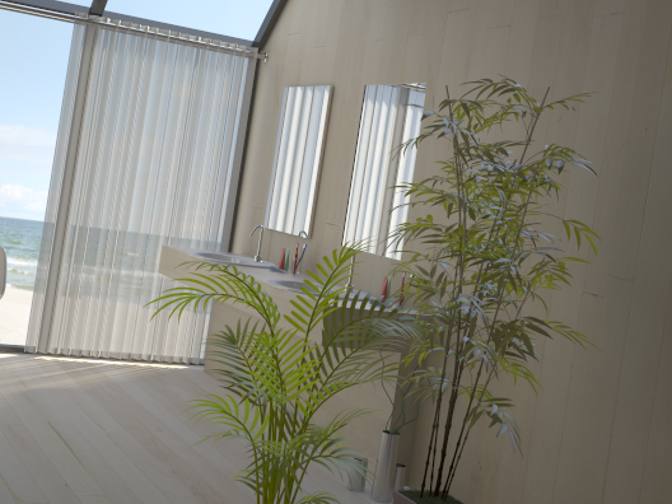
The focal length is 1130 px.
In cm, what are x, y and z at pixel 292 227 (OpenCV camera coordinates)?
(-25, -15, 654)

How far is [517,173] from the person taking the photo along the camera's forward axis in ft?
12.4

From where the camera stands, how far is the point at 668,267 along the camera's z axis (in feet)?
12.5

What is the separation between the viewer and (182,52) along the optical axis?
7.03 m

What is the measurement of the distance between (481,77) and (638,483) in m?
1.94

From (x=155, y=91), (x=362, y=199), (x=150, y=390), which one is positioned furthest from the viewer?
(x=155, y=91)

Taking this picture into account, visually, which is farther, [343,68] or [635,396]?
[343,68]

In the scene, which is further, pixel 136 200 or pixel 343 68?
pixel 136 200

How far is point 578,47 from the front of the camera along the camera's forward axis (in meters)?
4.35

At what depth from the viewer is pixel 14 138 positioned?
16.5 metres

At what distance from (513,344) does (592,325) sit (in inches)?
19.1

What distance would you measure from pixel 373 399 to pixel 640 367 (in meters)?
1.64

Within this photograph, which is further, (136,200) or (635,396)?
(136,200)

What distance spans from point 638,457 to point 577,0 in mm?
1766

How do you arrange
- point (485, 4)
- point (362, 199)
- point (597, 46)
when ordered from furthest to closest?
point (362, 199) > point (485, 4) > point (597, 46)

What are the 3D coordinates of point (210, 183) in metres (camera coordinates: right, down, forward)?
(-0.81, -0.44, 7.23)

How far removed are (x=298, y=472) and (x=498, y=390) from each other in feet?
3.45

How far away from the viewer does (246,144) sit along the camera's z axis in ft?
24.2

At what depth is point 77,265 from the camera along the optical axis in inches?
272

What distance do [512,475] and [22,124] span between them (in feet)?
44.2

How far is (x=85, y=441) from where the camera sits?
5.08m

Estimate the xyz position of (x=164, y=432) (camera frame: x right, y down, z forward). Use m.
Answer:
(-0.82, 0.86, 5.47)

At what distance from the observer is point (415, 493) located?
156 inches
